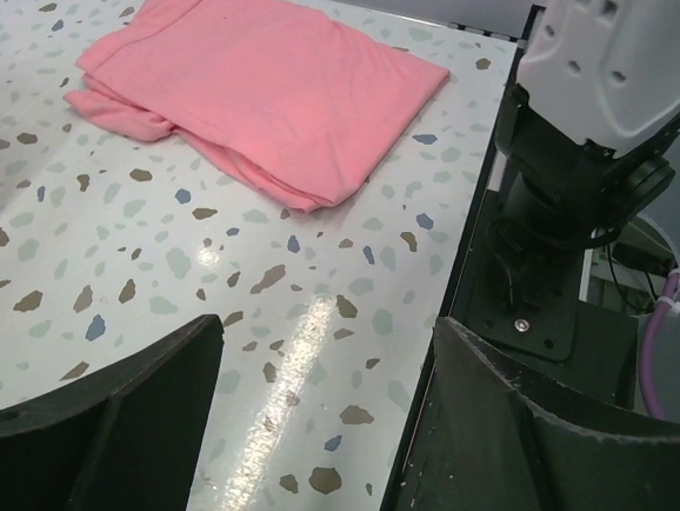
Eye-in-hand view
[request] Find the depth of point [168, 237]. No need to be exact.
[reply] 36 centimeters
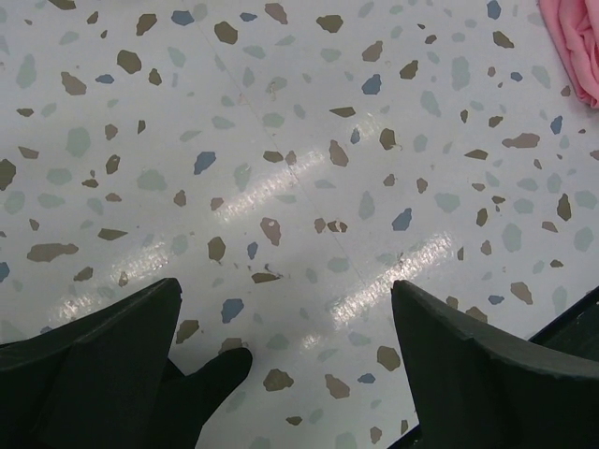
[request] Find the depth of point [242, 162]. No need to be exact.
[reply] 26 centimeters
